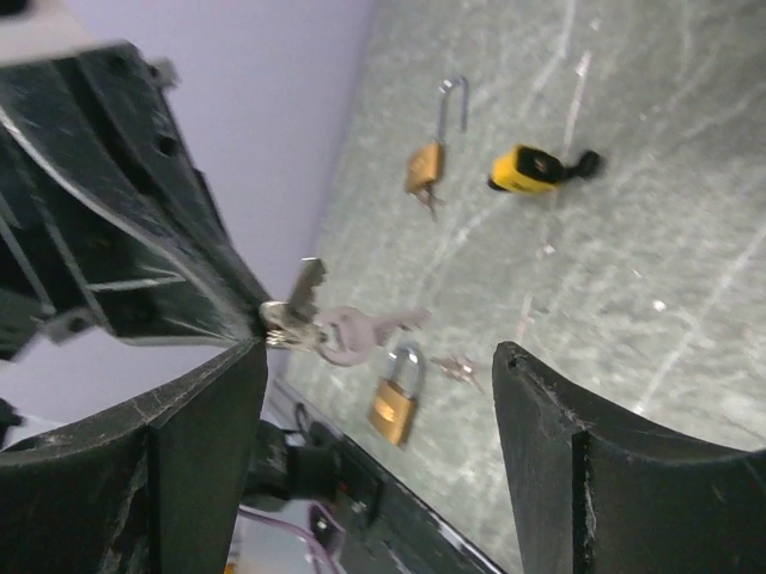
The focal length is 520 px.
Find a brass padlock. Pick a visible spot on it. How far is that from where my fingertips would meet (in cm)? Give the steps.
Where the fingertips would meet: at (380, 350), depth ≈ 14.9 cm
Brass padlock: at (393, 409), depth ≈ 55.4 cm
Ahead = object depth - fingertip depth = 55.4 - 14.9 = 40.5 cm
Right of the fingertips ≈ -0.2 cm
Down from the fingertips ≈ 11.5 cm
Total distance = sqrt(ahead^2 + right^2 + down^2) = sqrt(40.5^2 + (-0.2)^2 + 11.5^2) = 42.1 cm
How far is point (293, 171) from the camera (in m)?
0.866
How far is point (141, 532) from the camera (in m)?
0.076
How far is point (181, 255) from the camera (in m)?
0.161
